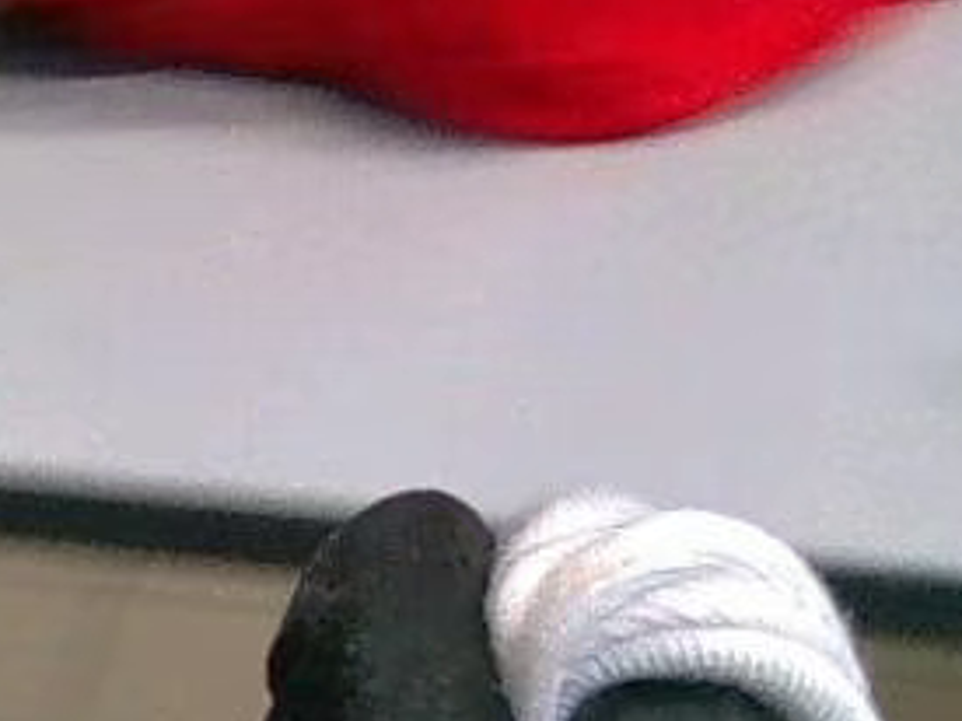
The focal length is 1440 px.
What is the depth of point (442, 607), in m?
0.076
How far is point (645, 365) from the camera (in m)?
0.314
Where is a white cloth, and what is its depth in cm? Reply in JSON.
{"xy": [617, 593], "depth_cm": 7.3}
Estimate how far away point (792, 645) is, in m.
0.071
